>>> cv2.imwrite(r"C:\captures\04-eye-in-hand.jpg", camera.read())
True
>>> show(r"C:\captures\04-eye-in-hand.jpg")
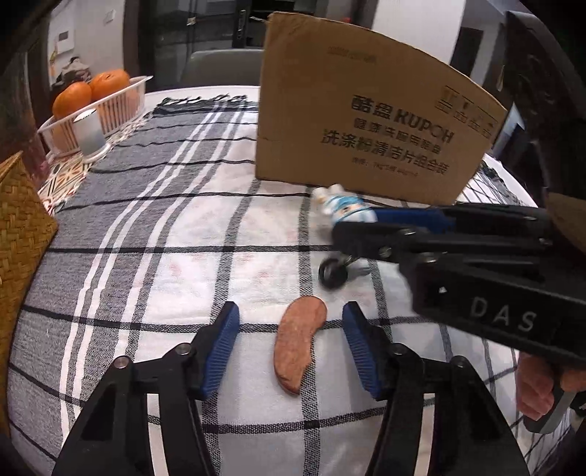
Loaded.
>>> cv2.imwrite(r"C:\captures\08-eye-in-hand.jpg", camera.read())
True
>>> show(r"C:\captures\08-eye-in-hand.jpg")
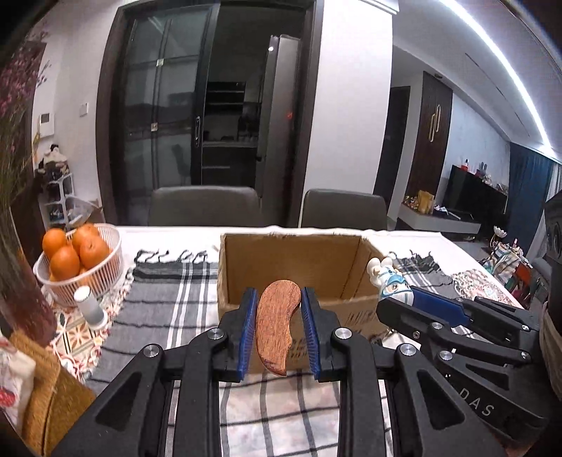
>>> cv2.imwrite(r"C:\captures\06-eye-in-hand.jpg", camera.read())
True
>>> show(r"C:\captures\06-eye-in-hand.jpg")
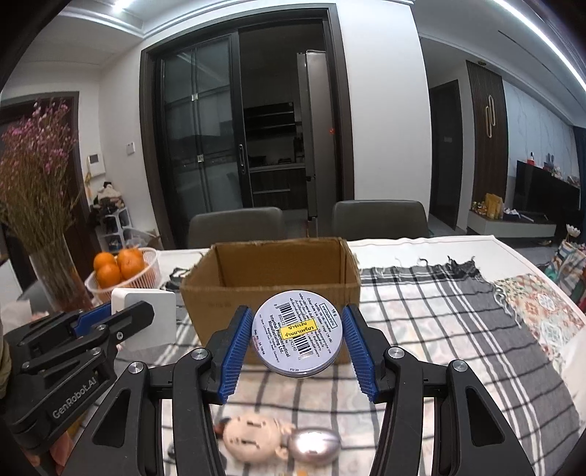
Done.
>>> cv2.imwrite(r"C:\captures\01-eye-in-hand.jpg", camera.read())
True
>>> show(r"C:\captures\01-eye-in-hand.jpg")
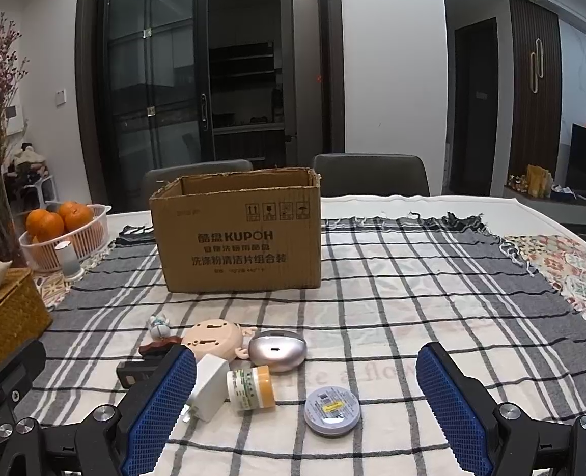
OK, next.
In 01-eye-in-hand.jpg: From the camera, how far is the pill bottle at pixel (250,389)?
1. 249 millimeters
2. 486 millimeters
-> 1
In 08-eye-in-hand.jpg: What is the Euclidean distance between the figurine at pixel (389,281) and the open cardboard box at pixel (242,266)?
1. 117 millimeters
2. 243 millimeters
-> 2
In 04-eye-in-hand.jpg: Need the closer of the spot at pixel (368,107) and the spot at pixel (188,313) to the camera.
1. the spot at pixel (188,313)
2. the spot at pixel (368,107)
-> 1
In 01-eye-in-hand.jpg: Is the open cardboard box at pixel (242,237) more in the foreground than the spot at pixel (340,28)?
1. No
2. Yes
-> 2
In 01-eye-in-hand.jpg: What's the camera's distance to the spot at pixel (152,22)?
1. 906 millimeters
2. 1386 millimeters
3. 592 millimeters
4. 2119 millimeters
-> 2
